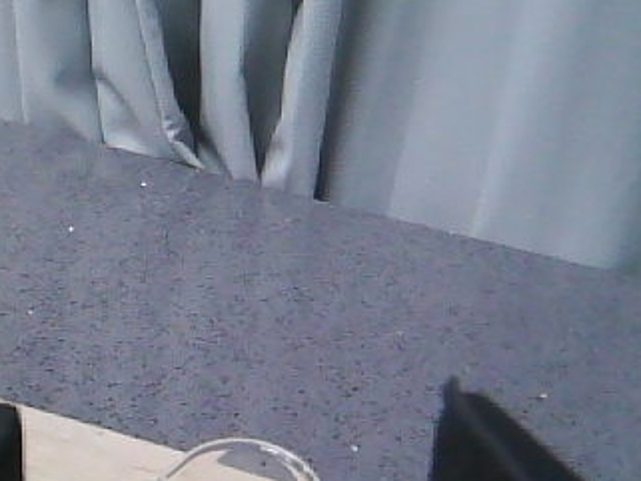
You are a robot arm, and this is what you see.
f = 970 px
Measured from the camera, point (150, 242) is 60.0 cm away.
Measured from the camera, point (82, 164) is 68.6 cm away.
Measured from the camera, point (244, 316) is 54.3 cm away.
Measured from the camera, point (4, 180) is 64.4 cm away.
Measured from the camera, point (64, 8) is 68.8 cm away.
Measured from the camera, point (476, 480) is 10.4 cm away.
